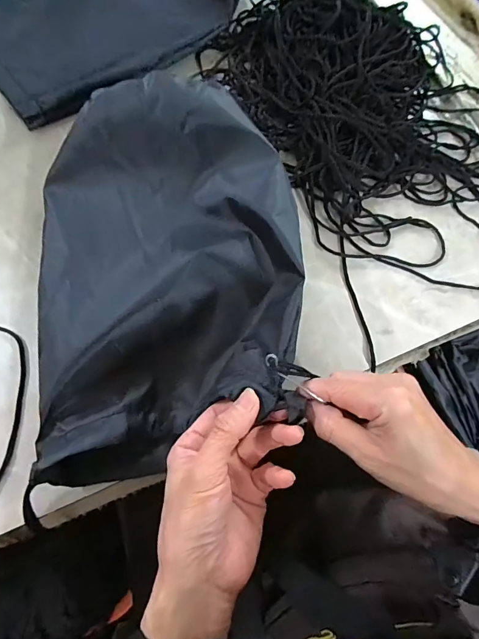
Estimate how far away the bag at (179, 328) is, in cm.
34.2
